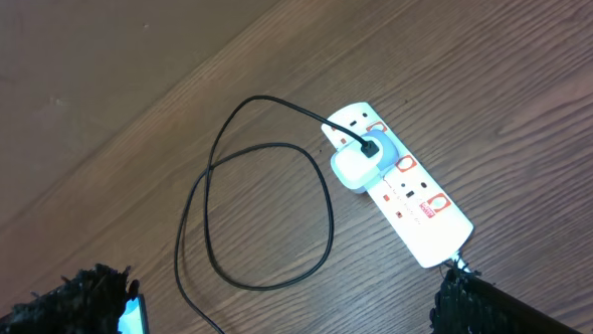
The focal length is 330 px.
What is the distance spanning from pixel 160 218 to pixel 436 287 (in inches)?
15.60

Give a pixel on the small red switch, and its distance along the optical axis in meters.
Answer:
(405, 164), 0.366 meters

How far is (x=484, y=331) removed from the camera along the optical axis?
78mm

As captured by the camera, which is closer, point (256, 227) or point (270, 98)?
point (256, 227)

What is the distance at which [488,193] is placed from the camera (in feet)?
1.139

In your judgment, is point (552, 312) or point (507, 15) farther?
point (507, 15)

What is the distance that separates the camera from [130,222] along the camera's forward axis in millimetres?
526

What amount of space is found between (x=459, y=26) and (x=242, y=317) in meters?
0.455

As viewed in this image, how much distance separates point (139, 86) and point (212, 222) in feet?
0.909

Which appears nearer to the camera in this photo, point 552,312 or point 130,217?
point 552,312

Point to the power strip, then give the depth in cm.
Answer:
(423,211), 34.1 cm

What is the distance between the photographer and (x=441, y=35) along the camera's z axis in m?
0.417

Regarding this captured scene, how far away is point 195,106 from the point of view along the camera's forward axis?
546mm

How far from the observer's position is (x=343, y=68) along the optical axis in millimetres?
457

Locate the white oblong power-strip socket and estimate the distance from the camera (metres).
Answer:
[408,190], 0.352 metres

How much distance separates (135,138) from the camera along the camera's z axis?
0.580m

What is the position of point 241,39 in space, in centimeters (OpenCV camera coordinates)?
(-9.4, -21.6, 54.9)

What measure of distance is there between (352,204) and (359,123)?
99 millimetres

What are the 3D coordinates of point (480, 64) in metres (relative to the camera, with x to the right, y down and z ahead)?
(0.217, -0.120, 0.389)

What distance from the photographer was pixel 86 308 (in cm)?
7.5
